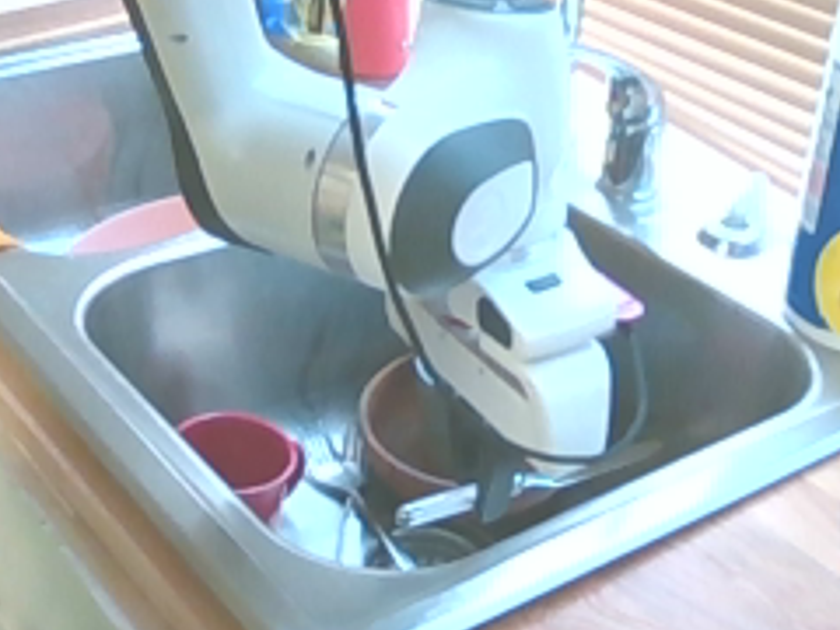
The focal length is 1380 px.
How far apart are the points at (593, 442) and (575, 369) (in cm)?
4.8
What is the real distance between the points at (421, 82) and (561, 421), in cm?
20.1
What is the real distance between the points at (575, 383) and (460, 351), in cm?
10.1
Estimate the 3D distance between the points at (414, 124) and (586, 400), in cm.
19.2
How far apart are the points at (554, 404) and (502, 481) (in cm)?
14.1
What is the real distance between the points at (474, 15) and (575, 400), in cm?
21.0
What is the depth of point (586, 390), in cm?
75.0
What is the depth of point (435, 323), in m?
0.846
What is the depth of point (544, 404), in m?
0.743
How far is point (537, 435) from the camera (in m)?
0.771
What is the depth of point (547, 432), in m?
0.753
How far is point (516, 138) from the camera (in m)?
0.670
